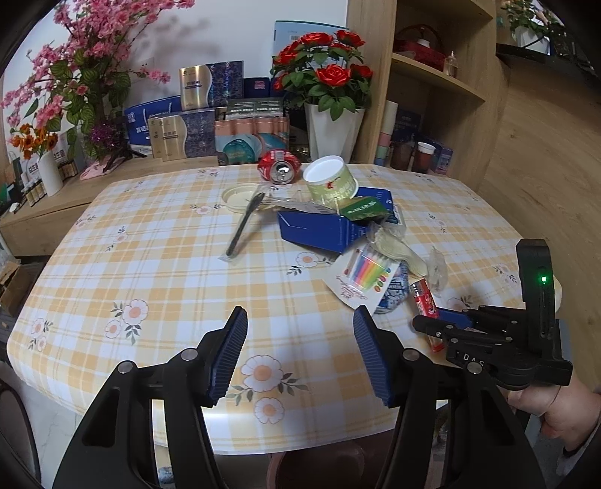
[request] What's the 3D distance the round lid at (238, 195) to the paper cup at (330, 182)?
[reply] 0.192 m
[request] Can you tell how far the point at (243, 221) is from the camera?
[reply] 0.317 m
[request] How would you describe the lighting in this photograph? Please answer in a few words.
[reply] Bright, fairly even indoor lighting
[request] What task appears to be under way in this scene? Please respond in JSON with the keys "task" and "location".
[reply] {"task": "picking up or clearing assorted discarded items", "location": "table with a checked floral cloth"}
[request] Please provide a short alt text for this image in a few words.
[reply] Grippers at a cluttered table with flowers behind
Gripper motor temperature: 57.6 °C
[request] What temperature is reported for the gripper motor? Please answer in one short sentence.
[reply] The gripper motor temperature is reported as 57.6 °C.
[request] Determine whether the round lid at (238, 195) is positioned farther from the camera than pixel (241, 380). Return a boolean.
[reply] true
